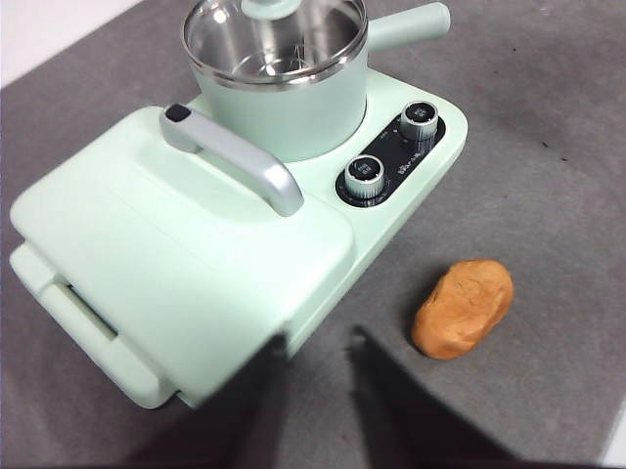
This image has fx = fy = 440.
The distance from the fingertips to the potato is twenty-three centimetres.
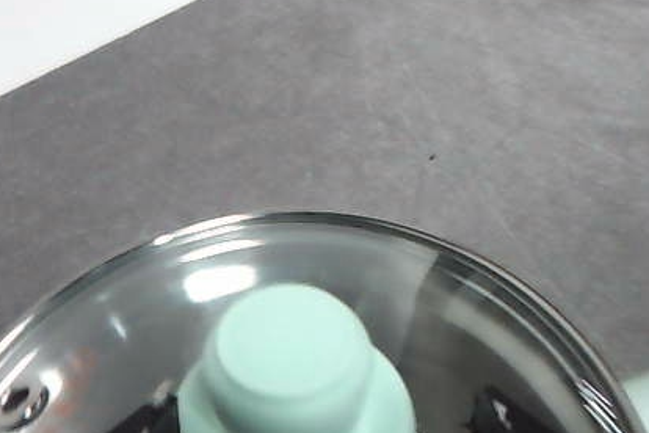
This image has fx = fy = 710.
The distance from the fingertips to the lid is nine centimetres.
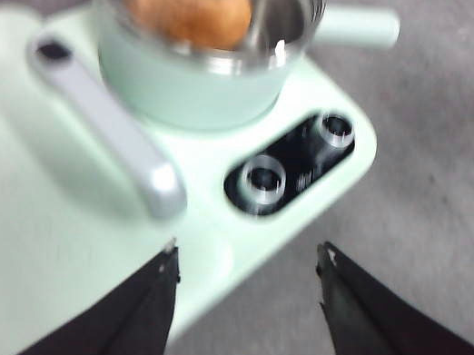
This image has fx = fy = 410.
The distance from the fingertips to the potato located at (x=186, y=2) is twenty-one centimetres.
